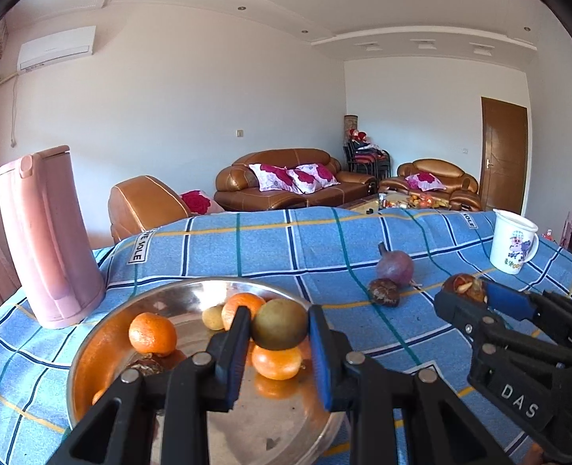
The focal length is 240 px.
What is the depth value of point (297, 197) (m)? Roughly is fine. -> 2.3 metres
So is point (318, 433) further from the camera than 0.07 metres, would you say? -> Yes
What depth does the camera see point (427, 103) at (m)? Roughly is fine. -> 3.2 metres
Distance, point (427, 85) to point (254, 392) (m)? Roughly is fine. -> 4.7 metres
